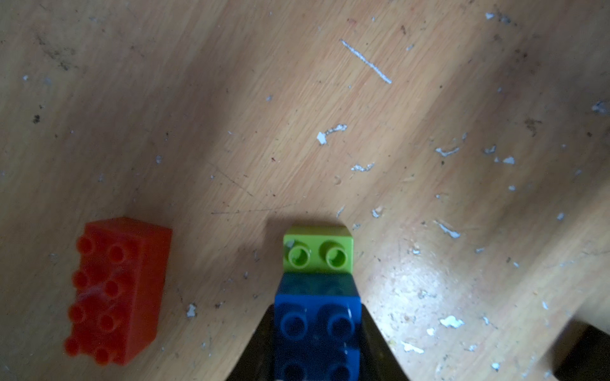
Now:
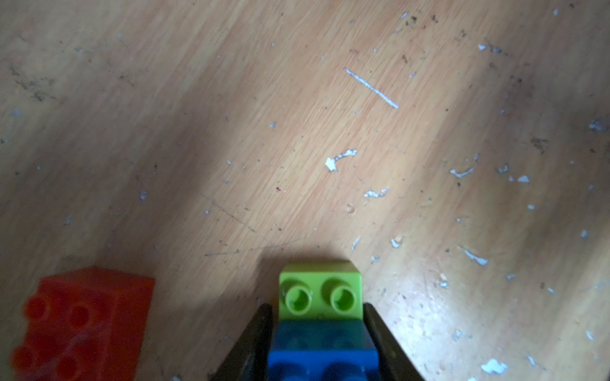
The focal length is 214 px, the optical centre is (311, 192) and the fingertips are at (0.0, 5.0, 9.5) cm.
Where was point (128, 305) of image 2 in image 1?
[153, 248]
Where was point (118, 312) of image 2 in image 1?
[145, 253]
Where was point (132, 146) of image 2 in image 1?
[147, 114]
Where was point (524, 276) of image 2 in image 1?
[493, 250]
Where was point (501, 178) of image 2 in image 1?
[486, 158]
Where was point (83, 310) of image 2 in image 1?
[119, 250]
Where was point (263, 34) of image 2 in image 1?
[261, 2]
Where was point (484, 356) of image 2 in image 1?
[444, 313]
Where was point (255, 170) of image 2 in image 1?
[253, 141]
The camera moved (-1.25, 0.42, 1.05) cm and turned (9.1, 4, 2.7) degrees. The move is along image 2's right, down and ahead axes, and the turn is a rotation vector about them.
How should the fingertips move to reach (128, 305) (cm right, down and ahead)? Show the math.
In image 1: (153, 248)
Lens distortion: small
Without the rotation = (153, 248) rotated by (-9.1, -4, -2.7) degrees = (122, 300)
Parallax in x = 122 - 128 = -6 px, too small to triangulate
Depth ≈ 8.5 cm
Right of the camera ≈ -7.3 cm
Down from the camera ≈ 4.2 cm
Offset = (right, down, depth) - fingertips = (-7.3, 4.2, 8.5) - (0.0, 5.0, 9.5) = (-7.3, -0.8, -1.0) cm
Between the fingers? no
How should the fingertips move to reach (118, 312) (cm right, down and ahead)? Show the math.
In image 1: (145, 253)
Lens distortion: small
Without the rotation = (145, 253) rotated by (-9.1, -4, -2.7) degrees = (112, 307)
Parallax in x = 112 - 118 = -6 px, too small to triangulate
Depth ≈ 8.1 cm
Right of the camera ≈ -7.3 cm
Down from the camera ≈ 4.3 cm
Offset = (right, down, depth) - fingertips = (-7.3, 4.3, 8.1) - (0.0, 5.0, 9.5) = (-7.3, -0.7, -1.4) cm
Between the fingers? no
